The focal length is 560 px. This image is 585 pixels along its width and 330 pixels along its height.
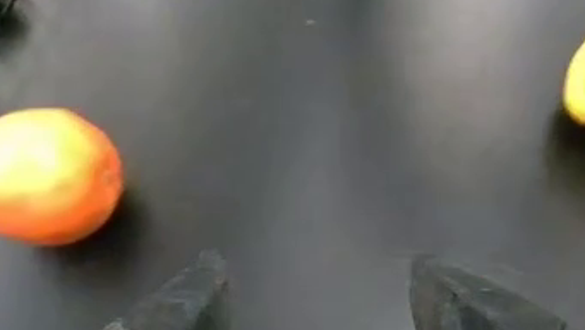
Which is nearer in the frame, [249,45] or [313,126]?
[313,126]

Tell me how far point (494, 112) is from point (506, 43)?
54mm

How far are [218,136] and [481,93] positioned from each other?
6.17 inches

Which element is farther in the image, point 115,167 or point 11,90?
point 11,90

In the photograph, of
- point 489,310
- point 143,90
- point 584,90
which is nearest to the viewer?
point 489,310

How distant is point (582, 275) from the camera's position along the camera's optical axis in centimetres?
26.9

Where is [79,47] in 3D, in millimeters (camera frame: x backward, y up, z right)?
(-386, 82, -150)

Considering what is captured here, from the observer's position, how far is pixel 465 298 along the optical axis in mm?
83

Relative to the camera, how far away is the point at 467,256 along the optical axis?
279mm

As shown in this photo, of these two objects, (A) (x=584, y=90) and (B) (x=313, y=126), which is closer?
(A) (x=584, y=90)

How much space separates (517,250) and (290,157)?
0.422ft

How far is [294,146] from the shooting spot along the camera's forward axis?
1.062 ft

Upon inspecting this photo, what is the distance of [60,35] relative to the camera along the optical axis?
39.4 centimetres

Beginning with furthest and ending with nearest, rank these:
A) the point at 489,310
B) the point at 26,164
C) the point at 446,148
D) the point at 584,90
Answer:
the point at 446,148, the point at 584,90, the point at 26,164, the point at 489,310

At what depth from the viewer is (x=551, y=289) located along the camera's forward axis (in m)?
0.266

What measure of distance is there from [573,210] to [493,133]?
2.32 inches

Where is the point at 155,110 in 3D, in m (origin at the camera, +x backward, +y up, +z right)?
(-0.348, 0.034, -0.087)

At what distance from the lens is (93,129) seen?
283 millimetres

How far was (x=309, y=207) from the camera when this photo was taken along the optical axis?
0.302 meters

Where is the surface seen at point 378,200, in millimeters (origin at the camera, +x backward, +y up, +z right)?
(-300, -19, 46)

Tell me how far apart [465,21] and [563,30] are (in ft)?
0.192

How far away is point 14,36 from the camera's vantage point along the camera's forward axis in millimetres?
398

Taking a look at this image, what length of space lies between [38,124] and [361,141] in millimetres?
172
